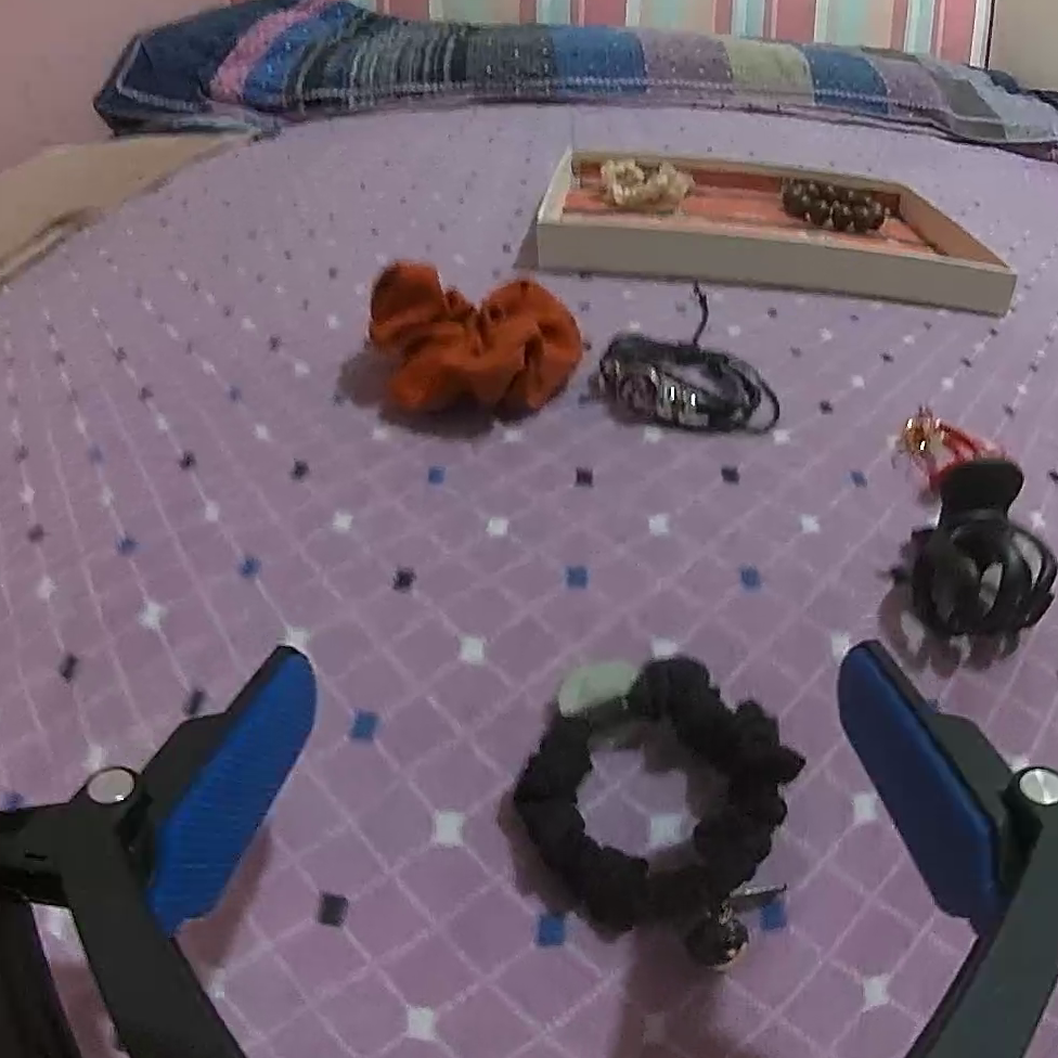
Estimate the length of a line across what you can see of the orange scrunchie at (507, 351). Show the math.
Real size ~ 8.9 cm
Opposite edges: (369, 336), (580, 338)
Apparent size = sqrt((580 - 369)**2 + (338 - 336)**2) = 211 px
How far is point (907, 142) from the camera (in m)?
0.987
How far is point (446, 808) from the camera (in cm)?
14.6
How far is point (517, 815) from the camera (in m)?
0.145
